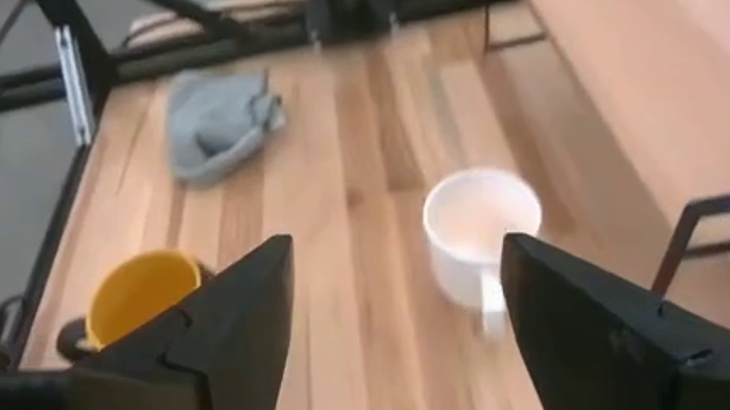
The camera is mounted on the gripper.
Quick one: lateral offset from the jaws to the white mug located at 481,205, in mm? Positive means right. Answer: 100
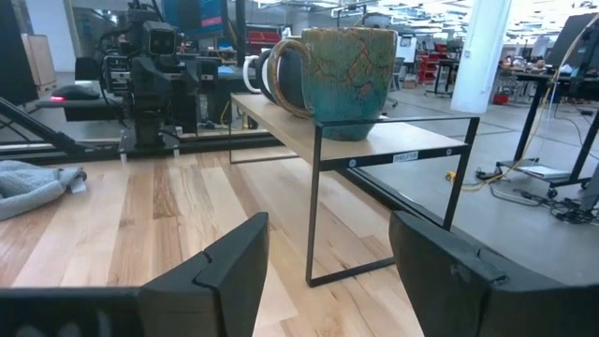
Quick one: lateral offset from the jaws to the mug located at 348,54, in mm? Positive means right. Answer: 35
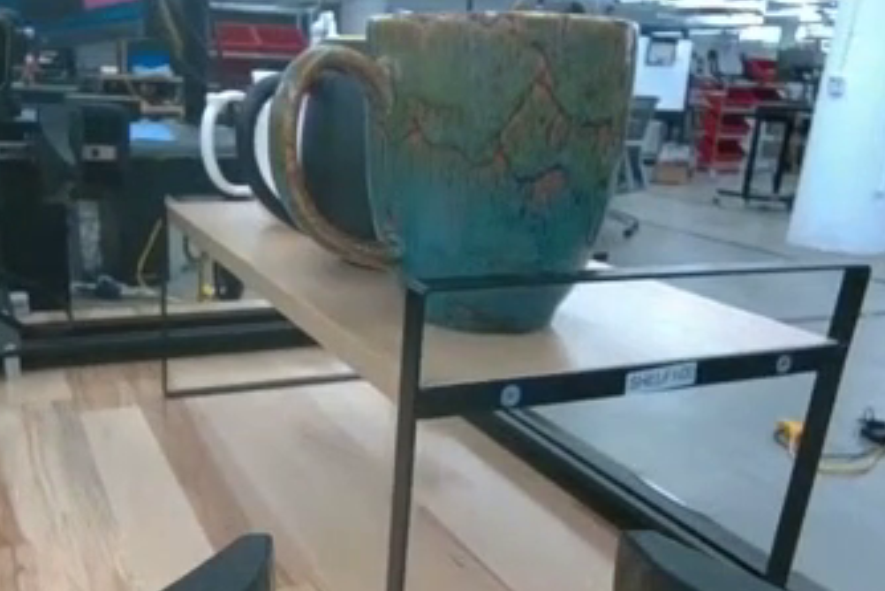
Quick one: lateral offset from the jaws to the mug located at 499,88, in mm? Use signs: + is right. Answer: 35
